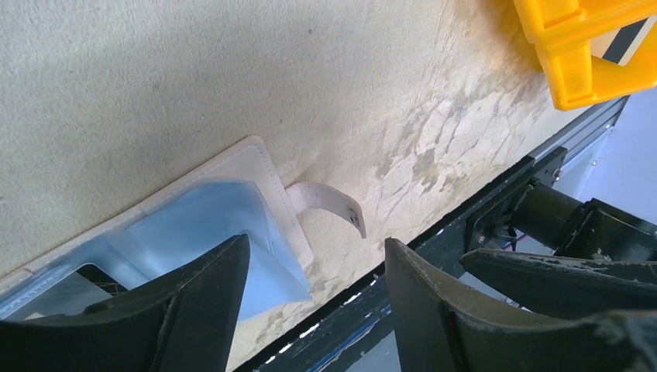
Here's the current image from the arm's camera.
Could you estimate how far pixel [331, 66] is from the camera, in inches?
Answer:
6.4
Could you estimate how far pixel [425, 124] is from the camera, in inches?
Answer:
9.2
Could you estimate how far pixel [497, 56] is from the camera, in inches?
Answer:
9.7
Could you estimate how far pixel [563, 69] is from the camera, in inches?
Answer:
9.6
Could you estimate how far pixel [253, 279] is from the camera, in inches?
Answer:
7.2
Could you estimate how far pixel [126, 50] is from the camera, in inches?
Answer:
4.3
